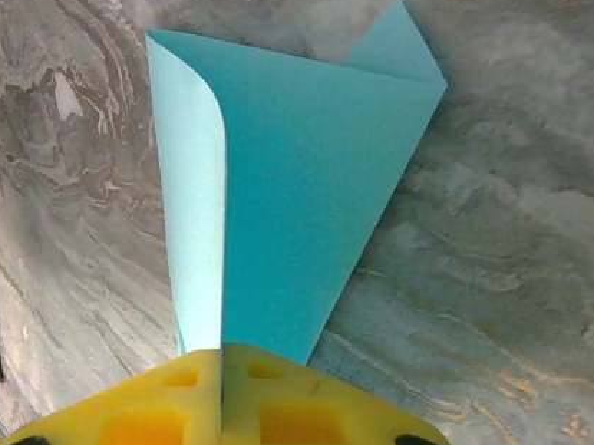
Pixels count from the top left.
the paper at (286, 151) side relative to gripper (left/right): right
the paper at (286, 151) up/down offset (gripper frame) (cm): up: 2.9
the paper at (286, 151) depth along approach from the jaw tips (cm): 2.7
